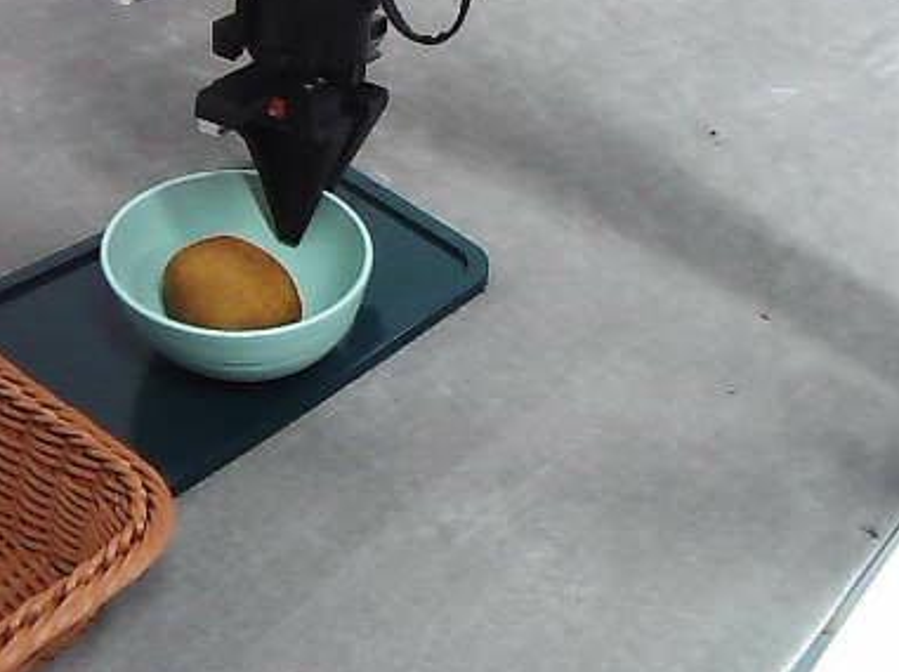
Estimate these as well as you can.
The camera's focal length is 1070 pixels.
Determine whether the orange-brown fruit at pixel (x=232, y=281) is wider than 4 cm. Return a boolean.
True
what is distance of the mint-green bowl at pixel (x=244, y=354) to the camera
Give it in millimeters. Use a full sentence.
Seen from the camera, the mint-green bowl at pixel (x=244, y=354) lies at a depth of 486 mm.
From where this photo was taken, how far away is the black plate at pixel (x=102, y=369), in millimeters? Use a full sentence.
The camera sees the black plate at pixel (x=102, y=369) at a depth of 513 mm.
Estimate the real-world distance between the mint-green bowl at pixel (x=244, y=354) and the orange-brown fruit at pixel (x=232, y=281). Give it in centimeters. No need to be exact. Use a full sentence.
The real-world distance between the mint-green bowl at pixel (x=244, y=354) and the orange-brown fruit at pixel (x=232, y=281) is approximately 4 cm.
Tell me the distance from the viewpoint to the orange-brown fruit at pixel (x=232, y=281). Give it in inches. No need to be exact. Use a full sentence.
The orange-brown fruit at pixel (x=232, y=281) lies at roughly 20 in from the camera.
